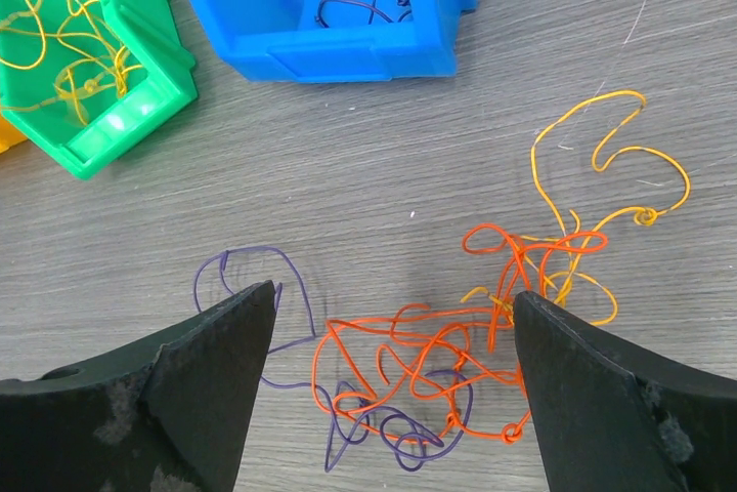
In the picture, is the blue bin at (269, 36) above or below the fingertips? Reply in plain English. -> The blue bin at (269, 36) appears above the fingertips in the picture.
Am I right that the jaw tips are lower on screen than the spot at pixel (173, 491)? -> No.
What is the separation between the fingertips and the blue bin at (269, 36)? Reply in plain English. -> I estimate 20.4 cm.
